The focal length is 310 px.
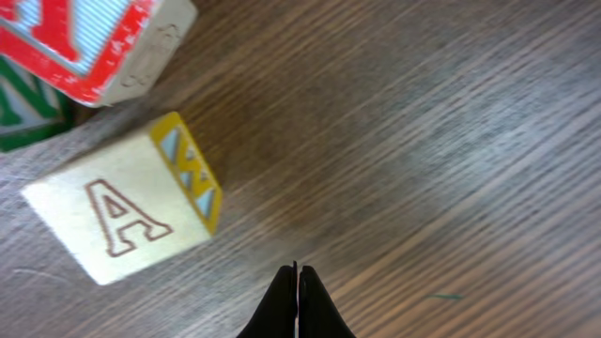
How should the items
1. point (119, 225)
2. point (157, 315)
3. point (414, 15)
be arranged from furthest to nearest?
1. point (157, 315)
2. point (414, 15)
3. point (119, 225)

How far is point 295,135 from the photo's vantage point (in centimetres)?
9.8

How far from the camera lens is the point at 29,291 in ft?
0.34

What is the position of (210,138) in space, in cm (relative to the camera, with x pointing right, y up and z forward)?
(-2.7, 0.9, 9.5)

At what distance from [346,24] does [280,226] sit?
69 mm

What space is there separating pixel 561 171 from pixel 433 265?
2.43 inches

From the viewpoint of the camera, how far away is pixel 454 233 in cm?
12.0

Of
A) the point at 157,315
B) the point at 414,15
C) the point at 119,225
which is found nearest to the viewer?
the point at 119,225

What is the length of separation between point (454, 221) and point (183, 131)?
10.4cm

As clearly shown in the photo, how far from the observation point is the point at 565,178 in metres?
0.12

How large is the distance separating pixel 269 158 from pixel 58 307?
91mm

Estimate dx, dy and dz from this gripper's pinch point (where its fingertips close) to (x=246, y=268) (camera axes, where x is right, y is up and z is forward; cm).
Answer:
(-1.8, -0.2, 1.7)

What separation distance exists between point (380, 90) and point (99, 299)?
12.1 centimetres

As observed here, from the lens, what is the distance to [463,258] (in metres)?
0.12

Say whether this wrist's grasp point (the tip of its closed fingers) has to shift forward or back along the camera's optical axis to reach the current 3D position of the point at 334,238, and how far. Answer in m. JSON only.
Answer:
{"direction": "forward", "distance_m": 0.018}

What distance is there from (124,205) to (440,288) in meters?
0.12

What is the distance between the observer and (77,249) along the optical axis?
0.07m

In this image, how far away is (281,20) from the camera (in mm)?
87

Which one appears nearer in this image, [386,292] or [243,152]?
[243,152]

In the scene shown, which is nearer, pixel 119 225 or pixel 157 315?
pixel 119 225

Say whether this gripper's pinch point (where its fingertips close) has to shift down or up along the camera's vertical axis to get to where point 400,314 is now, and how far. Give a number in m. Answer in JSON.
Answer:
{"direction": "down", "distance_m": 0.028}

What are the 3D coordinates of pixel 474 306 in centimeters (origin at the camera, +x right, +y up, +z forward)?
(7.9, -6.2, 13.5)

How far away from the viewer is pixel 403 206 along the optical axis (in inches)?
4.43

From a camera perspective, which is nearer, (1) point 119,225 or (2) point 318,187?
(1) point 119,225

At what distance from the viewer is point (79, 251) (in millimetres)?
69

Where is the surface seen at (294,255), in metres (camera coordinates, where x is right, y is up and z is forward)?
(-0.001, -0.032, 0.113)

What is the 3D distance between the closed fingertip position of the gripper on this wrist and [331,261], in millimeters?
25
